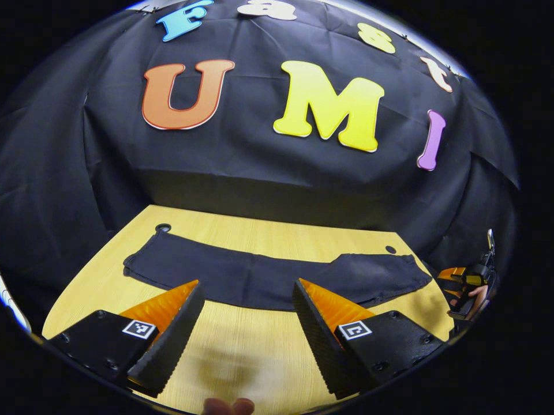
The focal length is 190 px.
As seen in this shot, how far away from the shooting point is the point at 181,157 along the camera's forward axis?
543mm

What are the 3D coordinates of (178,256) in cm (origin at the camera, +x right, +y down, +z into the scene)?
(-26.9, 15.4, 44.0)

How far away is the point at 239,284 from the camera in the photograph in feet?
1.32

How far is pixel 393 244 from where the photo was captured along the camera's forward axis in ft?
2.40

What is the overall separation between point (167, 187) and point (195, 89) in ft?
1.38

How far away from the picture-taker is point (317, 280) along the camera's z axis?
0.46 meters

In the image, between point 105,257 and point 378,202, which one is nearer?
point 105,257

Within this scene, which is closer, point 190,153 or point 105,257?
point 105,257

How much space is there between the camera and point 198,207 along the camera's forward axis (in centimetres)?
66.6

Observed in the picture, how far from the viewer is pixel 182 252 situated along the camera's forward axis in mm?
457

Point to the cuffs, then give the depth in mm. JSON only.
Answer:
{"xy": [134, 264], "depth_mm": 350}

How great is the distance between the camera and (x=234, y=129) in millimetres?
514

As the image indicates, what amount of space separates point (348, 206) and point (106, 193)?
41.29 inches

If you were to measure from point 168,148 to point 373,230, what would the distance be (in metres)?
0.93

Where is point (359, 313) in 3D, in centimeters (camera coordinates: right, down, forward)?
(5.5, 7.4, 9.1)

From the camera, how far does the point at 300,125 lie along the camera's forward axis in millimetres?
520

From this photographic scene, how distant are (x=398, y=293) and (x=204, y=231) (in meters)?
0.68

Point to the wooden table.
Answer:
(243, 358)

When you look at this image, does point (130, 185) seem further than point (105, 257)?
Yes
